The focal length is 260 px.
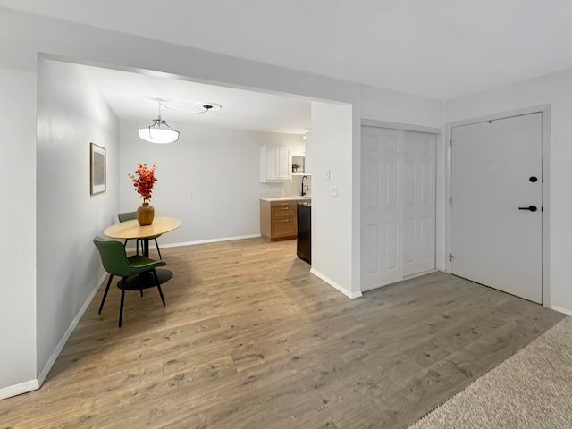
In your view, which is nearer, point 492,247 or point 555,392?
point 555,392

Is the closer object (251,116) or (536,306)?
(536,306)

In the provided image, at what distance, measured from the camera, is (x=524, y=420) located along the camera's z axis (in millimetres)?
1443

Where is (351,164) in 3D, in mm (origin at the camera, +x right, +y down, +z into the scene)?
(715, -540, 2861)

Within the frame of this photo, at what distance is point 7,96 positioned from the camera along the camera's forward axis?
1.58 metres

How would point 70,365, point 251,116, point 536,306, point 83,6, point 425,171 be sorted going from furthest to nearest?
1. point 251,116
2. point 425,171
3. point 536,306
4. point 70,365
5. point 83,6

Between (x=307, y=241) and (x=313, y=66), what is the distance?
2559 mm

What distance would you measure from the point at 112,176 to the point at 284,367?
394cm

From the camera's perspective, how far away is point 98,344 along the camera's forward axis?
213 cm

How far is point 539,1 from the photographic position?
60.7 inches

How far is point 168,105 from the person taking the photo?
383cm

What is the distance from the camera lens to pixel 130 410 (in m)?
1.52

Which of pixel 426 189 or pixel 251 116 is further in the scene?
pixel 251 116

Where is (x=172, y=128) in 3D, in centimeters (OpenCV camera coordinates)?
(-222, -168, 511)

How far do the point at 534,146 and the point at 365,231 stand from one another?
1926 mm

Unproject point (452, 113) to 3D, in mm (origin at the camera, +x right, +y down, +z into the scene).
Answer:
(2186, -1319, 3449)

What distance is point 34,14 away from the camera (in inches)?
64.6

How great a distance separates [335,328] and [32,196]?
8.02ft

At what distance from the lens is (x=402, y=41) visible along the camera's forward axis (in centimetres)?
201

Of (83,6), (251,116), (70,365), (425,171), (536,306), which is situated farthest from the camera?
(251,116)

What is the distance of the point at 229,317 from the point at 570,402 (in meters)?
2.46

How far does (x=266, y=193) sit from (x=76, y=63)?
4529mm

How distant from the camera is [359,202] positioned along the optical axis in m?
2.93
